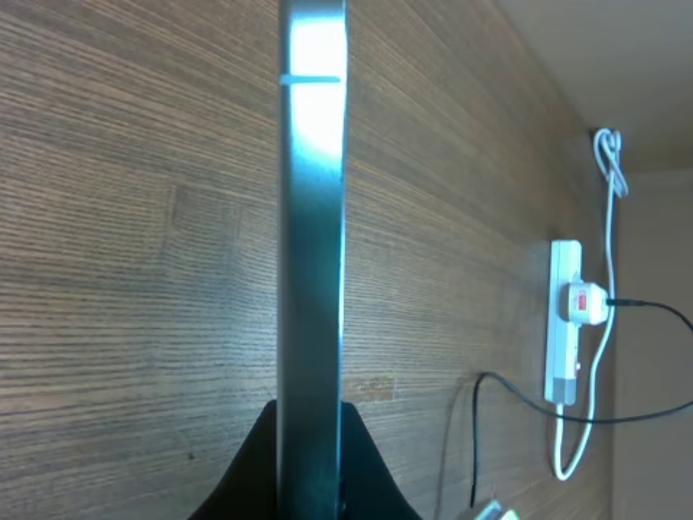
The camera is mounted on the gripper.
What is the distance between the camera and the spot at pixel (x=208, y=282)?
8.5 inches
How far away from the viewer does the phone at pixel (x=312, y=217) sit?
2.3 inches
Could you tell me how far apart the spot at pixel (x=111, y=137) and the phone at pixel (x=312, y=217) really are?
6.2 inches
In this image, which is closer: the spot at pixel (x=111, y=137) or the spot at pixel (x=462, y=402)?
the spot at pixel (x=111, y=137)
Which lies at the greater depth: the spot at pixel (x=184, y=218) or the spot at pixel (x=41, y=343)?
the spot at pixel (x=184, y=218)
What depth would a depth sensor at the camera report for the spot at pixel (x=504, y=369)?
19.4 inches
